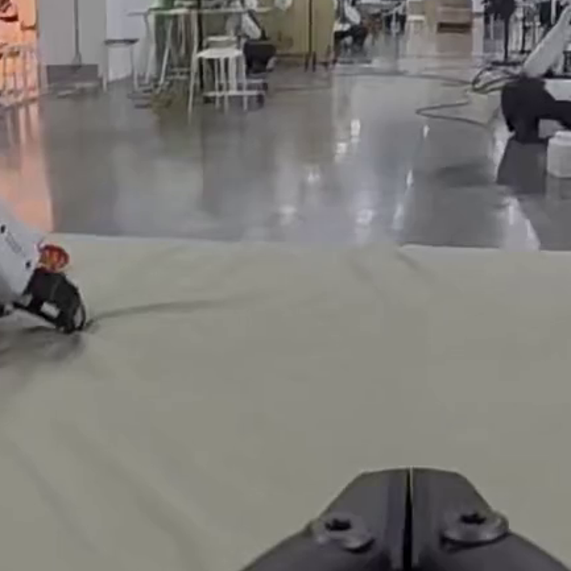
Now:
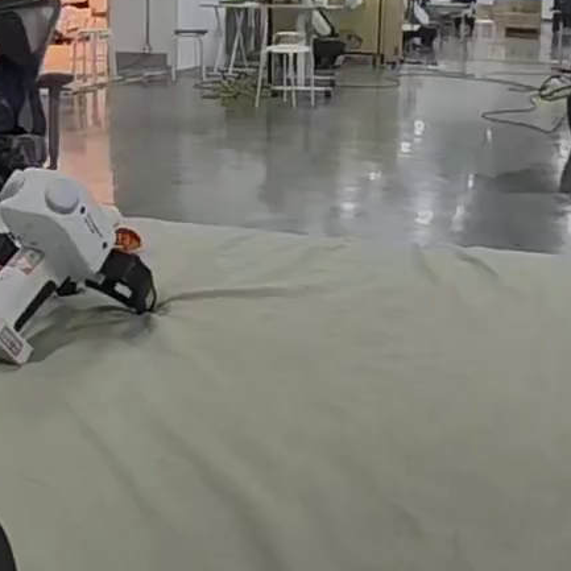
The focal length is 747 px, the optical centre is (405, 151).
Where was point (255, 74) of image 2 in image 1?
[186, 81]
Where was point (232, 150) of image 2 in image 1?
[167, 160]
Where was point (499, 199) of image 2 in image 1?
[437, 195]
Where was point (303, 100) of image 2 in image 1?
[236, 105]
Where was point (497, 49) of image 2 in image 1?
[429, 45]
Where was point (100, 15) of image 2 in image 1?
[30, 28]
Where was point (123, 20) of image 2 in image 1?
[52, 32]
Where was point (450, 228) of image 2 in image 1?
[390, 227]
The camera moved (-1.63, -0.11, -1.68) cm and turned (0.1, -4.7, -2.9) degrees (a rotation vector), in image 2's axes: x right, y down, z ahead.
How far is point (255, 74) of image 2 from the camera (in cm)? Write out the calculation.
In image 1: (186, 81)
Lens distortion: too large to triangulate
Estimated depth ≈ 584.2 cm
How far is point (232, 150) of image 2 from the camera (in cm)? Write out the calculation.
In image 1: (167, 160)
Lens distortion: too large to triangulate
Estimated depth ≈ 414.7 cm
